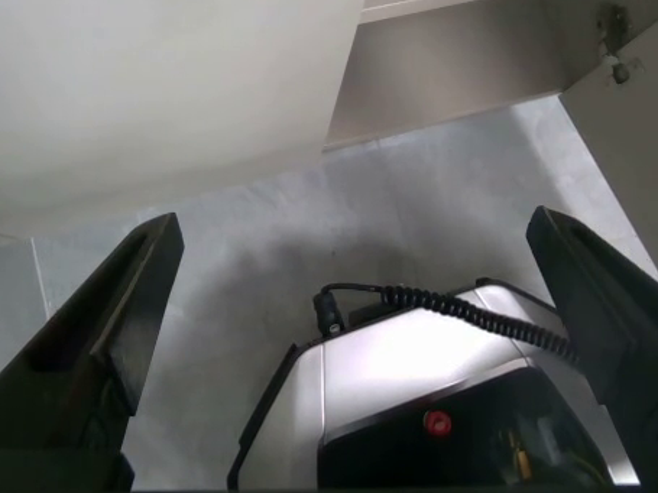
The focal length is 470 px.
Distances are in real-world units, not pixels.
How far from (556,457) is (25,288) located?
68.3cm

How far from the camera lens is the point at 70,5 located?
245mm

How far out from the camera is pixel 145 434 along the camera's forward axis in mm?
668

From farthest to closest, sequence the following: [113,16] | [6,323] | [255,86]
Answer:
[6,323]
[255,86]
[113,16]

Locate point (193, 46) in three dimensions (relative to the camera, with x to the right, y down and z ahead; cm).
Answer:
(-9.1, -13.4, 31.4)

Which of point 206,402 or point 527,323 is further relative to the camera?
point 206,402

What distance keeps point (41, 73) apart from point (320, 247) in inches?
19.57

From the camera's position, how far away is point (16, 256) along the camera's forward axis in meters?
0.622

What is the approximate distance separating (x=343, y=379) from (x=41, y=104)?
0.358 meters

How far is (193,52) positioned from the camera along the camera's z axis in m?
0.319

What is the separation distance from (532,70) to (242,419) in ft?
2.200

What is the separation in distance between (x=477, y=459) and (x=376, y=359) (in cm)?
14.9

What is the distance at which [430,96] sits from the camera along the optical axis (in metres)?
0.672

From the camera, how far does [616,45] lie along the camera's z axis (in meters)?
0.600

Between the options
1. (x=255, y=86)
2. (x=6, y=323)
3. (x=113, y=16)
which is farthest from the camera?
(x=6, y=323)

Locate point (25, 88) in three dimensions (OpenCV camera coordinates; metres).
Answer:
(-0.196, -0.102, 0.299)

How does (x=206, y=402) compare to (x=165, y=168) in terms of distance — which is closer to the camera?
(x=165, y=168)

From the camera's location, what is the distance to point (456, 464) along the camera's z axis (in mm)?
488

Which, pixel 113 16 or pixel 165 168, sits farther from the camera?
pixel 165 168

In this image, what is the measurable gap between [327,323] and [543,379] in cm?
24.3

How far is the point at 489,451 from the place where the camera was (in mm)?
494

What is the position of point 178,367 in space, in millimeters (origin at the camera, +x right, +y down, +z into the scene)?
(-220, 178, 685)

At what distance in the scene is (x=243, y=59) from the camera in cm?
34.8
